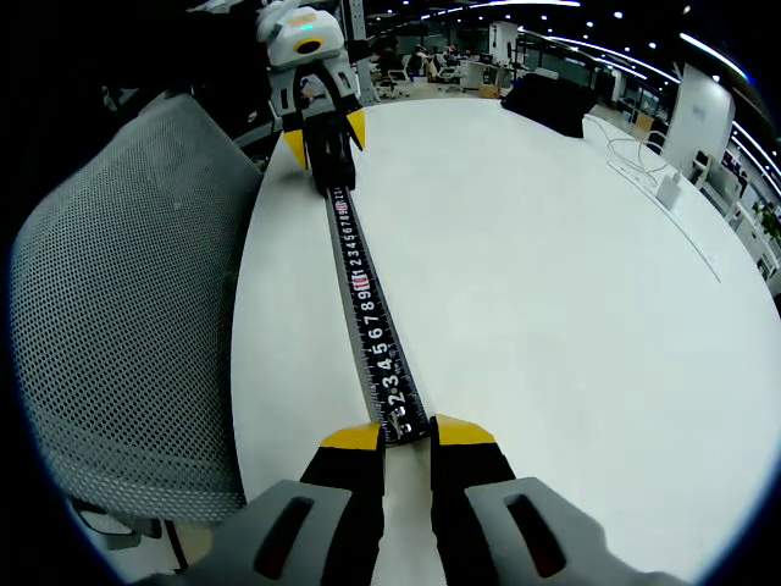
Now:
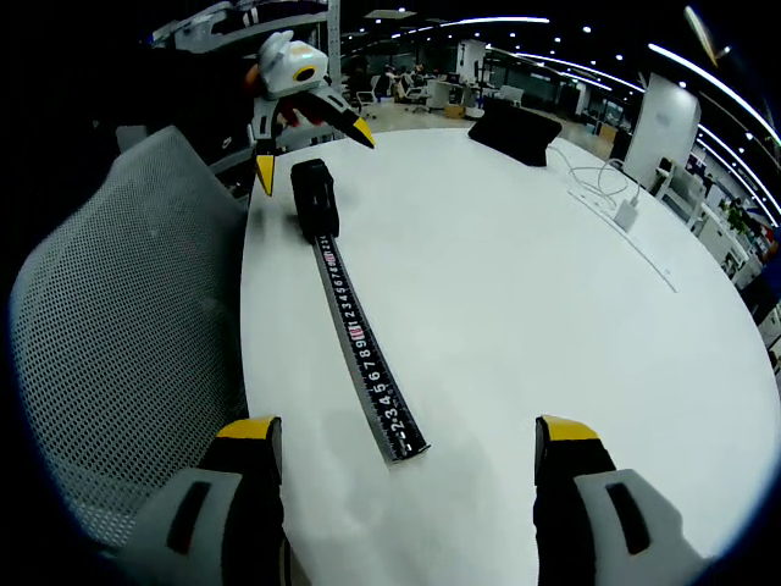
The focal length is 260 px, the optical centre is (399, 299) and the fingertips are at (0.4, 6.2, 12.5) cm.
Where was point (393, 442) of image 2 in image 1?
[388, 420]
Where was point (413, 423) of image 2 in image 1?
[416, 396]
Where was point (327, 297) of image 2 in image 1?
[333, 247]
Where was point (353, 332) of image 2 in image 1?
[356, 282]
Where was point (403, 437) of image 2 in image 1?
[402, 414]
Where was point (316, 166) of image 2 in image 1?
[334, 120]
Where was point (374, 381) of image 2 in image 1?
[374, 340]
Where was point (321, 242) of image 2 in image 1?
[334, 193]
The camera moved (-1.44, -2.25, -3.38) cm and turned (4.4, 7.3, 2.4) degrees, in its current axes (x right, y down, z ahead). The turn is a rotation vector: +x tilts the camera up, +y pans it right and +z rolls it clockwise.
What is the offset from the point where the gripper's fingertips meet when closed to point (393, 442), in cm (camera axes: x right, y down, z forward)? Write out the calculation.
Same point in image 1: (388, 420)
Lens distortion: large, but it has little effect on this depth
With the camera's turn undone = (388, 420) rotated by (-4.4, -7.3, -2.4) degrees = (359, 448)
Disparity in x = 359 - 393 = -34 px
Pixels from centre = 359 - 399 = -40 px
Depth = (focal length * move right - pixels from centre * move ahead) / disparity = (260 * (-1.44) - (-40) * (-3.38)) / (-34) = (-374.4 - 135.2) / (-34) = -509.6 / (-34) = 15.0 cm
Right of the camera ~ -0.4 cm
Down from the camera ~ 9.3 cm
Offset = (right, down, depth) - fingertips = (-0.4, 9.3, 15.0) - (0.4, 6.2, 12.5) = (-0.8, 3.1, 2.5) cm
Would closing now pinch that exact spot? no
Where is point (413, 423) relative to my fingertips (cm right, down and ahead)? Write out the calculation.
Same point in image 1: (416, 396)
Lens distortion: small
With the camera's turn undone = (416, 396) rotated by (-4.4, -7.3, -2.4) degrees = (387, 419)
Disparity in x = 387 - 413 = -26 px
Pixels from centre = 387 - 399 = -12 px
Depth = (focal length * move right - pixels from centre * move ahead) / disparity = (260 * (-1.44) - (-12) * (-3.38)) / (-26) = (-374.4 - 40.56) / (-26) = -414.96 / (-26) = 16.0 cm
Right of the camera ~ 0.9 cm
Down from the camera ~ 8.3 cm
Offset = (right, down, depth) - fingertips = (0.9, 8.3, 16.0) - (0.4, 6.2, 12.5) = (0.5, 2.1, 3.5) cm
Would closing now pinch that exact spot? no
